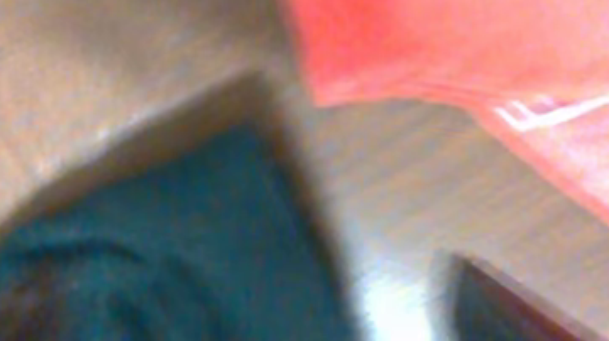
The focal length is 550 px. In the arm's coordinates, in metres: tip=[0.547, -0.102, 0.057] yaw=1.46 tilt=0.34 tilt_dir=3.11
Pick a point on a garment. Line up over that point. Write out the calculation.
Garment: pixel (151, 301)
Where the gripper would land: (257, 206)
Offset right in the image ≈ -0.031 m
Offset up in the image ≈ -0.030 m
Image right, in the arm's axes = (cos(yaw), sin(yaw)) = (cos(1.46), sin(1.46)) = (0.111, 0.994)
Image up, in the arm's axes = (-sin(yaw), cos(yaw)) = (-0.994, 0.111)
Move = offset right × image right + offset up × image up = -0.031 × (0.111, 0.994) + (-0.030) × (-0.994, 0.111) = (0.026, -0.034) m
Target = tip + move = (0.547, -0.102) + (0.026, -0.034) = (0.573, -0.136) m
Length of the move = √(0.026² + (-0.034)²) = 0.043 m
Lined up before the move (within 0.02 m)? 0.043 ≥ 0.02, so no
